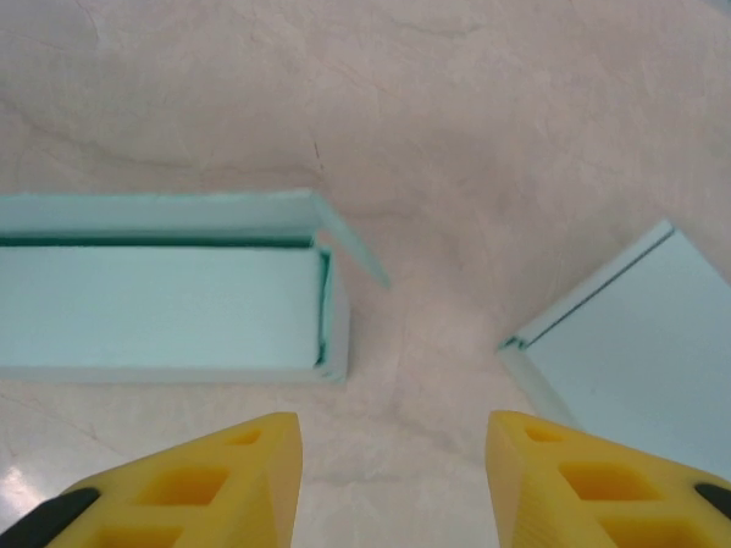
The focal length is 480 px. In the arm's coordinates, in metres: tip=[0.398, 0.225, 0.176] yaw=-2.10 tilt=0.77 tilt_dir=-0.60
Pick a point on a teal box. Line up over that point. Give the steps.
Teal box: at (137, 286)
Spot straight below the gripper: (369, 419)
Offset right in the picture ≈ -0.077 m
Offset up in the picture ≈ 0.043 m
Picture right, in the arm's axes = (cos(yaw), sin(yaw)) = (cos(-2.10), sin(-2.10)) = (-0.505, -0.863)
Picture up, in the arm's axes = (-sin(yaw), cos(yaw)) = (0.863, -0.505)
Move = offset right · picture right + offset up · picture up = -0.077 · (-0.505, -0.863) + 0.043 · (0.863, -0.505) = (0.076, 0.045) m
Target = tip + move = (0.398, 0.225) + (0.076, 0.045) = (0.474, 0.270) m
Distance to move = √(0.076² + 0.045²) = 0.088 m
Lined up already (within 0.02 m)? 0.088 ≥ 0.02, so no
